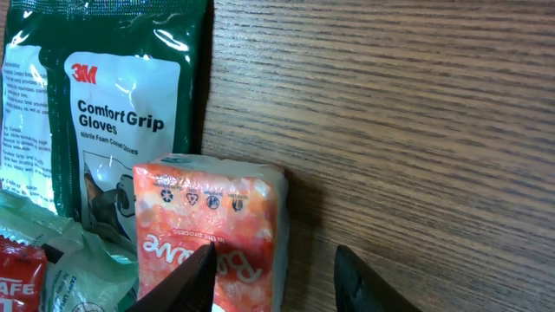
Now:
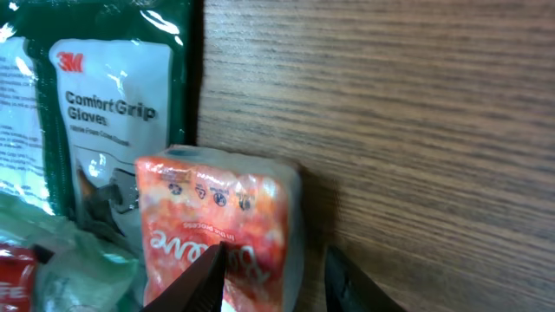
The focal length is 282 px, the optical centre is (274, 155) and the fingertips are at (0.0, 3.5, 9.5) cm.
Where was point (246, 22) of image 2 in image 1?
[252, 46]
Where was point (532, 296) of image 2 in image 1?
[498, 302]
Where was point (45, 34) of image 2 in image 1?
[61, 45]
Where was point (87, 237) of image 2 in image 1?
[93, 238]
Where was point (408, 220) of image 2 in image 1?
[393, 232]
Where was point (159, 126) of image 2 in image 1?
[167, 137]
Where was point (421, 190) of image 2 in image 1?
[405, 205]
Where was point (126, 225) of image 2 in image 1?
[130, 228]
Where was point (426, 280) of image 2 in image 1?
[407, 286]
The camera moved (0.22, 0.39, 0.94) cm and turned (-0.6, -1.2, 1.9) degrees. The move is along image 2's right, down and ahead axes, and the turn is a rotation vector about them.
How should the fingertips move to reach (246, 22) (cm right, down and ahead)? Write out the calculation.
Same point in image 1: (252, 46)
Lens distortion: small
With the camera's turn undone = (252, 46) rotated by (0.6, 1.2, -1.9) degrees = (254, 43)
Parallax in y = 43 − 22 = 21 px
Pixels from centre = 43 − 155 = -112 px
Depth = (focal length × move down − pixels from centre × move ahead) ÷ parallax = (282 × 0.39 − (-112) × 0.94) ÷ 21 = (109.98 − (-105.28)) ÷ 21 = 215.26 ÷ 21 = 10.3 cm
Right of the camera = (x − centre x) × depth ÷ focal length = (246 − 274) × 10.3 ÷ 282 = -1.0 cm
Down from the camera = (y − centre y) × depth ÷ focal length = (22 − 155) × 10.3 ÷ 282 = -4.9 cm
From the fingertips = (right, down, depth) − fingertips = (-1.0, -4.9, 10.3) − (0.0, 3.5, 9.5) = (-1.0, -8.4, 0.8) cm
Would closing now pinch that exact spot? no
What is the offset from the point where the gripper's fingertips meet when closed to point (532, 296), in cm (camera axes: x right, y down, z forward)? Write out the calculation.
Same point in image 1: (498, 302)
Lens distortion: small, but the parallax is too slight for a reliable depth
Depth by eye ≈ 8.1 cm
Right of the camera = (x − centre x) × depth ÷ focal length = (532 − 274) × 8.1 ÷ 282 = 7.4 cm
Down from the camera = (y − centre y) × depth ÷ focal length = (296 − 155) × 8.1 ÷ 282 = 4.0 cm
From the fingertips = (right, down, depth) − fingertips = (7.4, 4.0, 8.1) − (0.0, 3.5, 9.5) = (7.4, 0.5, -1.4) cm
Would closing now pinch that exact spot? no
